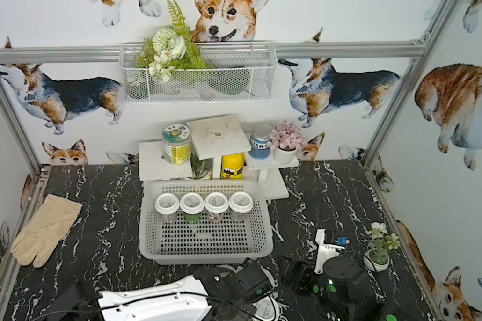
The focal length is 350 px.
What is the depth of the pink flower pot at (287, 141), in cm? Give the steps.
Opposite edges: (274, 154), (300, 128)
Actual span ≈ 9.6 cm
Span in pixels = √((300 − 274)² + (154 − 128)²) = 37 px
Distance = focal length × actual span / span in pixels = 350 × 9.6 / 37 = 90.8 cm
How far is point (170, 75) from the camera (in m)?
0.826
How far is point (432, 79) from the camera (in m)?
0.960
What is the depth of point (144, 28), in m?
0.886
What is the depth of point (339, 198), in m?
1.147
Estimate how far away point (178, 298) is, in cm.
53.2
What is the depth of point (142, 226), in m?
0.954
